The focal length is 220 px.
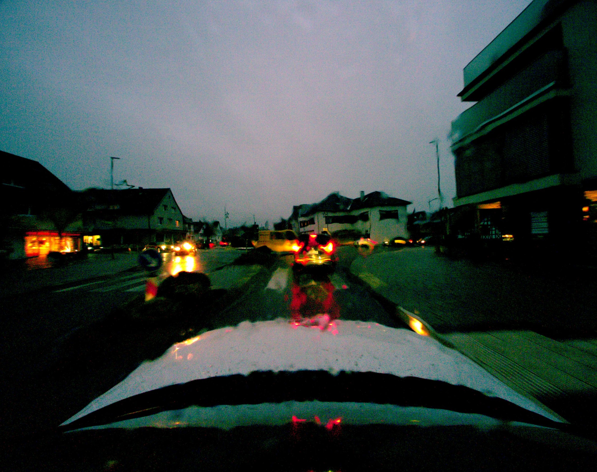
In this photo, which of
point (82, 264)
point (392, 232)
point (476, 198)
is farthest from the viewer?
point (392, 232)

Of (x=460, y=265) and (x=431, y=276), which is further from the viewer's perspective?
(x=460, y=265)

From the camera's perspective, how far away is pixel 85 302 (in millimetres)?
5387

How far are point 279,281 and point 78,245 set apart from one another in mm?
34465

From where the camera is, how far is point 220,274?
904 cm

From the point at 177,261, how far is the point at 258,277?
4.17m

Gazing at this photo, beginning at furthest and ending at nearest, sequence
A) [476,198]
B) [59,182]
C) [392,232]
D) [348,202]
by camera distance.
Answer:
1. [348,202]
2. [392,232]
3. [59,182]
4. [476,198]

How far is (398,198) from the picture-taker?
142 feet

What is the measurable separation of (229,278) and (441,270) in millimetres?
7643

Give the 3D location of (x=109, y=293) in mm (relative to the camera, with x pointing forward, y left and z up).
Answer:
(6228, 5397, -1621)

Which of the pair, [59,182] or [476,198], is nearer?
[476,198]

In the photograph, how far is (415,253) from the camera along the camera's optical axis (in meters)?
14.8

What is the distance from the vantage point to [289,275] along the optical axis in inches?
351

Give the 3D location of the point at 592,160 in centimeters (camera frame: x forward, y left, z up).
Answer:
(754, -979, 245)

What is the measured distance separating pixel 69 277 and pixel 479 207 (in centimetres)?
1960

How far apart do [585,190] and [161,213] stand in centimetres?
5241

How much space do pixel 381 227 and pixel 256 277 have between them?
37903mm

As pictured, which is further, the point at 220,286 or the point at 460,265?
the point at 460,265

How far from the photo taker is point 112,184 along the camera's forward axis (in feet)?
60.1

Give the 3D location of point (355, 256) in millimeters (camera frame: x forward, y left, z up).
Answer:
(15771, -3723, -1525)

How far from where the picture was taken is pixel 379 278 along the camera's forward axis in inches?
302

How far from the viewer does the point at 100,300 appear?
5624 millimetres

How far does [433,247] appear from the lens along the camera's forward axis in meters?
16.1
